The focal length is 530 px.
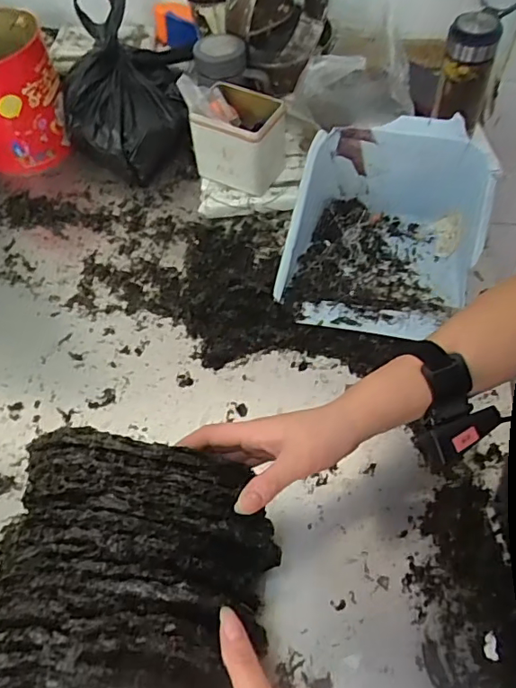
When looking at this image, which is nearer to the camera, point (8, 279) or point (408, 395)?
point (408, 395)

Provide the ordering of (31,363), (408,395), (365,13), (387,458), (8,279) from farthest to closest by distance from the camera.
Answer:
(365,13)
(8,279)
(31,363)
(387,458)
(408,395)

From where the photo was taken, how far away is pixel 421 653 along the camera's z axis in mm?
480

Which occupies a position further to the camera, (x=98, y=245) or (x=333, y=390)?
(x=98, y=245)

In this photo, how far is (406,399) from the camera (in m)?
0.43

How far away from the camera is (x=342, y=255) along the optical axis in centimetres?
72.5

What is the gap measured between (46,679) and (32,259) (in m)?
0.60

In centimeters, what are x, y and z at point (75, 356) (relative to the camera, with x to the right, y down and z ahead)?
(-23.4, 1.6, 68.1)

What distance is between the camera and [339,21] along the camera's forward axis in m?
0.89

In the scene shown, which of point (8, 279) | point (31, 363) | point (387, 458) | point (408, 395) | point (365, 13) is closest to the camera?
point (408, 395)

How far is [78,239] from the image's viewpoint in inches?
31.20

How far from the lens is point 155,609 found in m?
0.33

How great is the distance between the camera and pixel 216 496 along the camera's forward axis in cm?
39.0

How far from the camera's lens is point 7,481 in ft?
1.95

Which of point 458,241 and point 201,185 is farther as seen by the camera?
point 201,185

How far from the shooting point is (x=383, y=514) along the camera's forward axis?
552mm

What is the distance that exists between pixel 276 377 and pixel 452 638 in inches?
12.59

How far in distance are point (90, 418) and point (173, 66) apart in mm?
624

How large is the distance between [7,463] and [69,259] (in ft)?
1.01

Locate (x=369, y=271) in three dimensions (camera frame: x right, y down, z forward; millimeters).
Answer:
(150, -98, 717)

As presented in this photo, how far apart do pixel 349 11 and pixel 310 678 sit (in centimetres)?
94.5

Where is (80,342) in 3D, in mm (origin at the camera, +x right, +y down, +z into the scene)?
(-232, -2, 692)

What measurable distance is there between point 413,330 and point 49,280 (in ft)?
1.64
